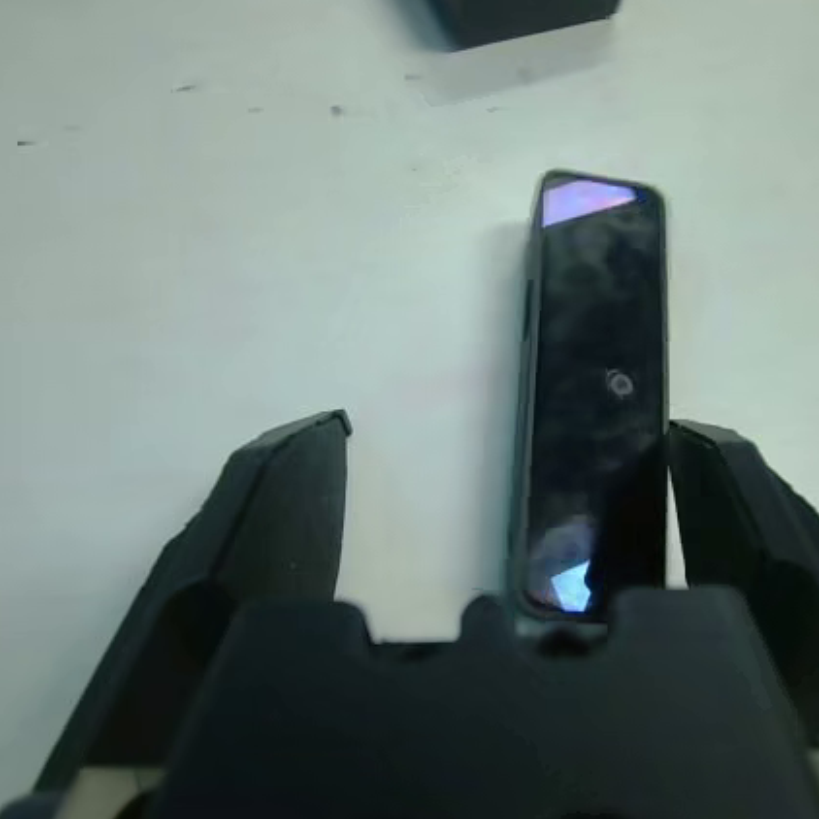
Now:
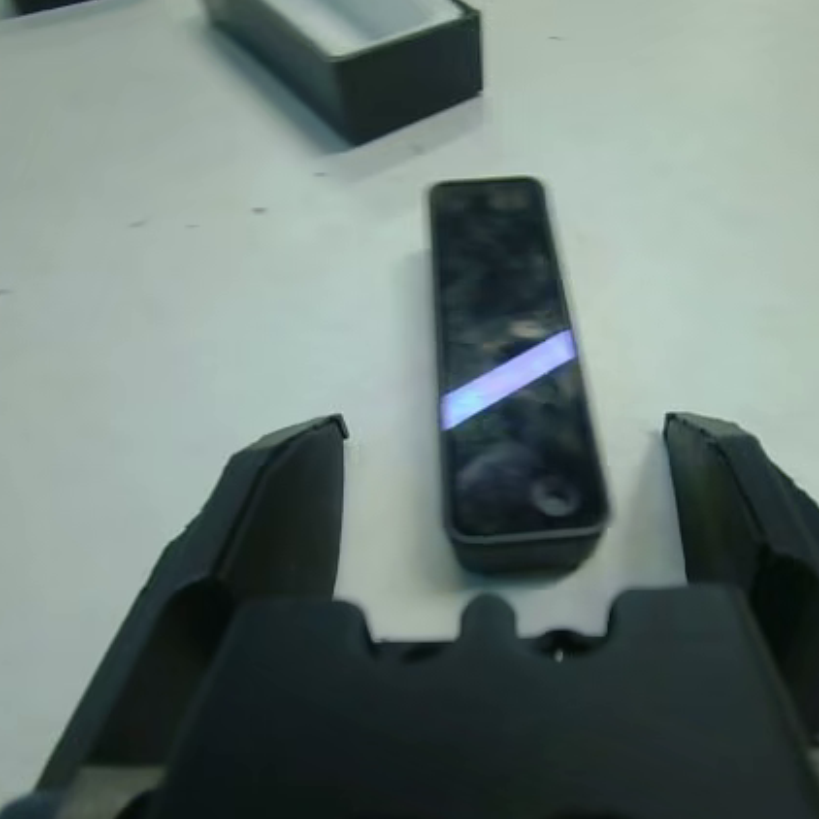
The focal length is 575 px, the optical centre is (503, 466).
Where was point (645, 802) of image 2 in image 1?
on the gripper
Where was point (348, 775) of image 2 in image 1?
on the gripper
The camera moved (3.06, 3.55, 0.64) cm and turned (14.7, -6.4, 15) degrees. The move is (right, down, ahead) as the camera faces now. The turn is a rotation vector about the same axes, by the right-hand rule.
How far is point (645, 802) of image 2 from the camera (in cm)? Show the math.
In image 1: it moves with the camera, so can't triangulate
Depth by eye ≈ 4.4 cm
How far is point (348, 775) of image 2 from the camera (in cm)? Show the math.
In image 1: it moves with the camera, so can't triangulate
Depth by eye ≈ 4.7 cm
